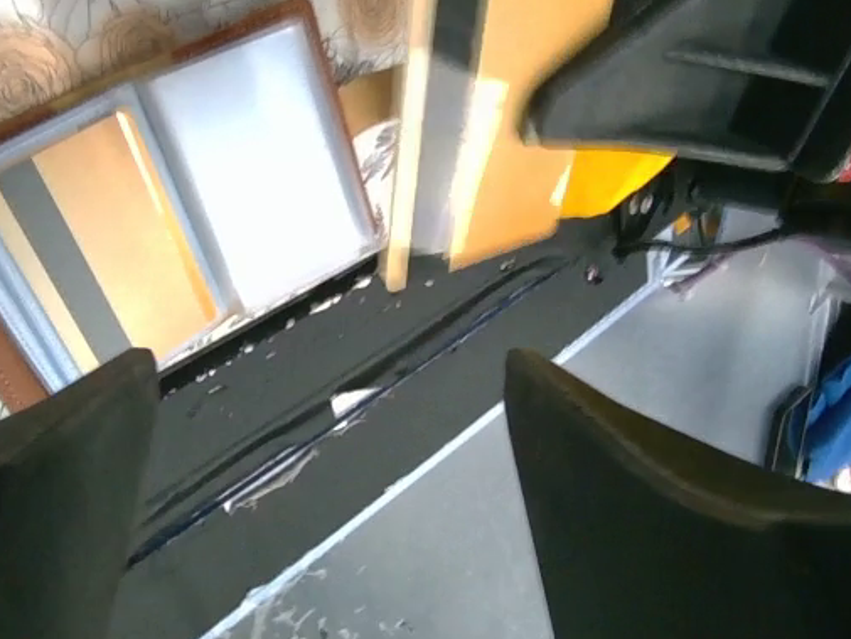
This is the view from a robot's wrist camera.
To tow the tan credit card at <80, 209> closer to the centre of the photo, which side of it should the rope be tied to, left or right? Right.
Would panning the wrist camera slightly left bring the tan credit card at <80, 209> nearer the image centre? Yes.
